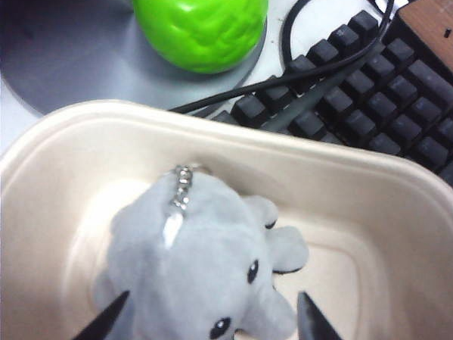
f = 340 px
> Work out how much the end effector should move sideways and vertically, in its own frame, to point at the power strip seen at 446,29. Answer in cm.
right 14.5 cm / up 4.2 cm
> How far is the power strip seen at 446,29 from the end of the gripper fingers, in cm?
24.2 cm
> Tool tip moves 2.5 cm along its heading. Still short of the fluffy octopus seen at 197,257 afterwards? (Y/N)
N
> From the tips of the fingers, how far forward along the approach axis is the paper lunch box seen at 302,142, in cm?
6.0 cm
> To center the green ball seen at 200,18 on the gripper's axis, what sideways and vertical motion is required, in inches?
left 0.7 in / up 2.2 in
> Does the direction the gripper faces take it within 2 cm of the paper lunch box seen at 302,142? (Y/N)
N
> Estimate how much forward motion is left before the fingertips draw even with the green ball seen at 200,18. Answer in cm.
13.0 cm
